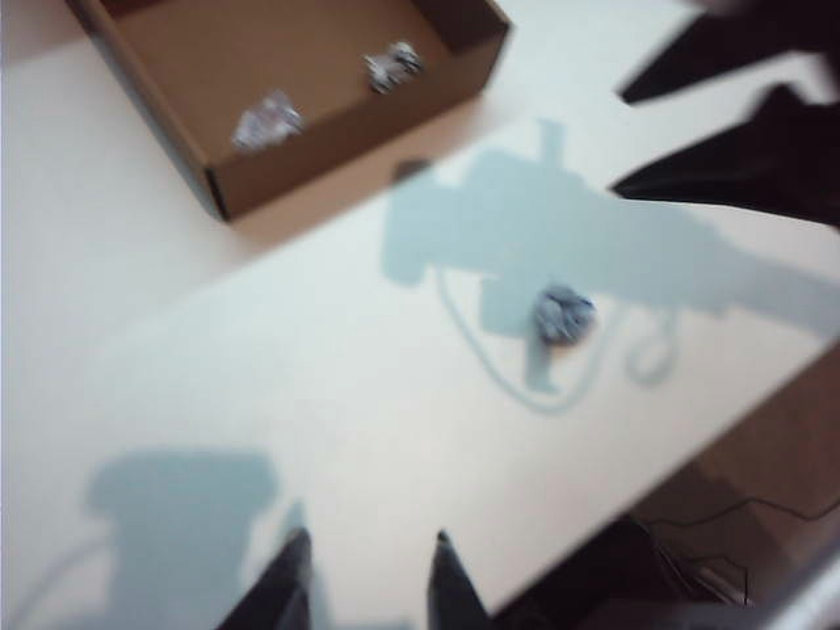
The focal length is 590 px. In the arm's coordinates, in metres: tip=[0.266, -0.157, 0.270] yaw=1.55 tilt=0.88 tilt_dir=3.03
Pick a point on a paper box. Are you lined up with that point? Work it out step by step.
Paper box: at (202, 59)
Going straight down, the gripper lands at: (357, 548)
Gap right in the picture ≈ -0.121 m
Gap up in the picture ≈ 0.299 m
Picture right, in the arm's axes = (cos(yaw), sin(yaw)) = (cos(1.55), sin(1.55)) = (0.021, 1.000)
Picture up, in the arm's axes = (-sin(yaw), cos(yaw)) = (-1.000, 0.021)
Move = gap right × picture right + gap up × picture up = -0.121 × (0.021, 1.000) + 0.299 × (-1.000, 0.021) = (-0.302, -0.115) m
Goal = tip + move = (0.266, -0.157) + (-0.302, -0.115) = (-0.036, -0.272) m
Length of the move = √((-0.302)² + (-0.115)²) = 0.323 m
Lined up (within 0.02 m)? 0.323 ≥ 0.02, so no
